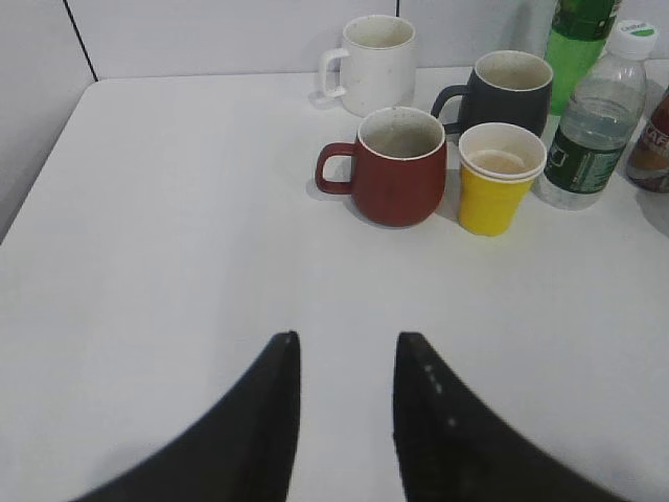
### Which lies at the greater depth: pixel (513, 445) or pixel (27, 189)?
Between pixel (513, 445) and pixel (27, 189), the object deeper in the scene is pixel (27, 189).

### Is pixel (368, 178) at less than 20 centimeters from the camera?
no

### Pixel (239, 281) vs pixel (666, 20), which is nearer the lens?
Between pixel (666, 20) and pixel (239, 281), the nearer to the camera turns out to be pixel (239, 281).

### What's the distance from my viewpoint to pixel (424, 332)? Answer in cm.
Pixel (424, 332) has a depth from the camera of 39.9 centimeters.

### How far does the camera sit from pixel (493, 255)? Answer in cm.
Along the camera's viewing axis, pixel (493, 255) is 45.2 centimeters out.

